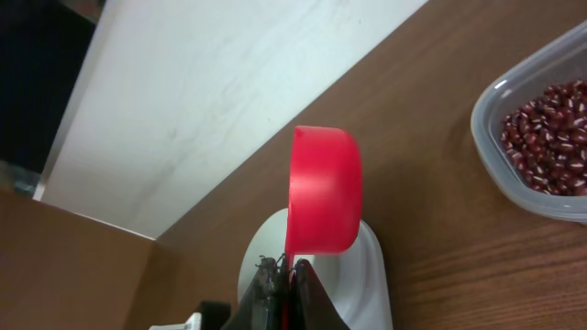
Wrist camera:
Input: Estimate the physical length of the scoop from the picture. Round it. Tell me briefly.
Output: The longest visible dimension of the scoop is 4 centimetres.
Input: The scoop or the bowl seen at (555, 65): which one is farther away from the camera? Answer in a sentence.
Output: Given the scoop and the bowl seen at (555, 65), the farther one from the lens is the bowl.
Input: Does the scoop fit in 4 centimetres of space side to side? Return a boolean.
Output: True
